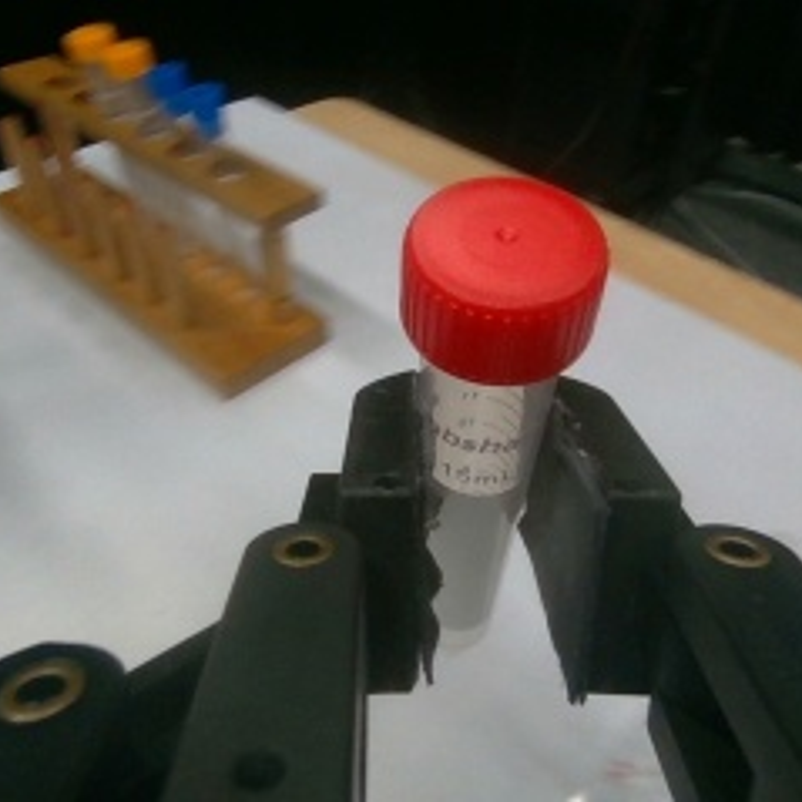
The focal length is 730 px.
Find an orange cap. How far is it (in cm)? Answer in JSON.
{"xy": [88, 38], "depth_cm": 34.9}
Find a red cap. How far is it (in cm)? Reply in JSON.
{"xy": [508, 249], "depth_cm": 6.4}
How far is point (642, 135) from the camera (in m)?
1.548
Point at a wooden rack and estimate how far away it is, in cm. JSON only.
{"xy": [206, 296], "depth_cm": 38.1}
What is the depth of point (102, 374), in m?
0.356
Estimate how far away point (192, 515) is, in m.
0.296
